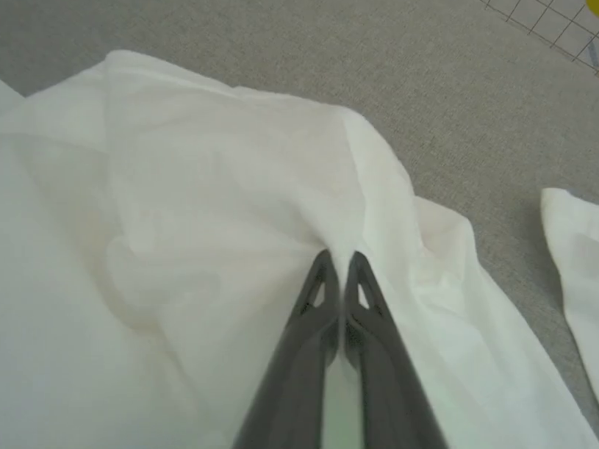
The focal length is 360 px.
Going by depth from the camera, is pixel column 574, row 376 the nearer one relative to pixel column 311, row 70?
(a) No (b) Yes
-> (b) Yes
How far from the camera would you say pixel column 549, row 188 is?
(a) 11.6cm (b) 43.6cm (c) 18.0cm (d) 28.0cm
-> (c) 18.0cm
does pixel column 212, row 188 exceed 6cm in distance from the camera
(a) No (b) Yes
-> (b) Yes
